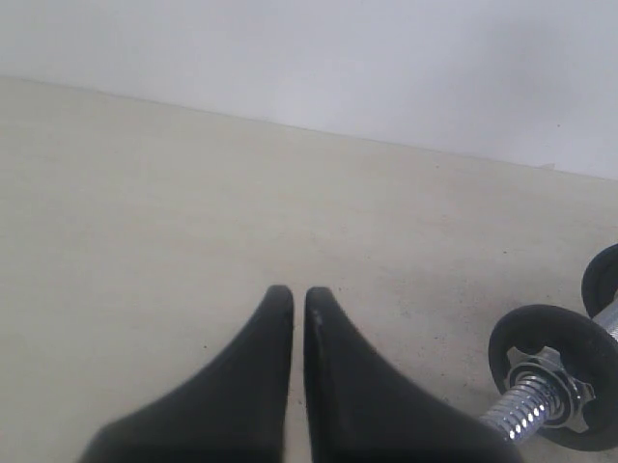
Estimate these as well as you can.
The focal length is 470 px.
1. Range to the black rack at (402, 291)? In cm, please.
I don't see the black rack anywhere in the frame.
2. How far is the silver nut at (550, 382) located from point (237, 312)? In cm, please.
Just about 21.7 cm.
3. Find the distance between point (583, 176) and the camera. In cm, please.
Somewhere near 69.3 cm.
